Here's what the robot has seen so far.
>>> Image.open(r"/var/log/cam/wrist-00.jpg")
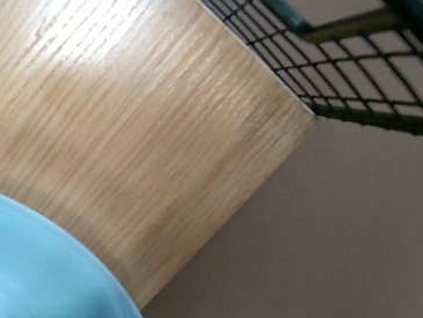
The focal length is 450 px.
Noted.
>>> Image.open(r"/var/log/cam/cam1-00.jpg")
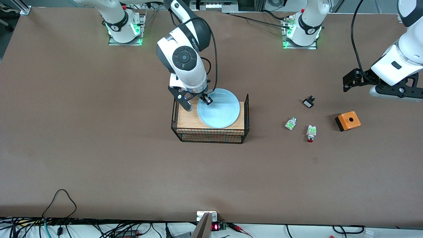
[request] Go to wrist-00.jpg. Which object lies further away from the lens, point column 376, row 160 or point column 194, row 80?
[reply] point column 376, row 160
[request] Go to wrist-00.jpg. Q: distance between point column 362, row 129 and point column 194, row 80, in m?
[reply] approx. 0.215 m
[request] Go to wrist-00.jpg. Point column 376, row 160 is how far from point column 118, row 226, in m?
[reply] approx. 0.240 m
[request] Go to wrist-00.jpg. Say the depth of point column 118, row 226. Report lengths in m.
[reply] approx. 0.165 m
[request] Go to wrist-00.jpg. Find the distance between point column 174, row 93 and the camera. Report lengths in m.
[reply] approx. 0.159 m
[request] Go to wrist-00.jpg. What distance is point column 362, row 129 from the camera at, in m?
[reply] approx. 0.341 m
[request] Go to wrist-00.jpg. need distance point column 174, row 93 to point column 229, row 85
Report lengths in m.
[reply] approx. 0.020 m
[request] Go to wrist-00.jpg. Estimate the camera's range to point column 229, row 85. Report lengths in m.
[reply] approx. 0.161 m
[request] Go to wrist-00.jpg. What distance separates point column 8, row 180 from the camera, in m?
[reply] approx. 0.157 m
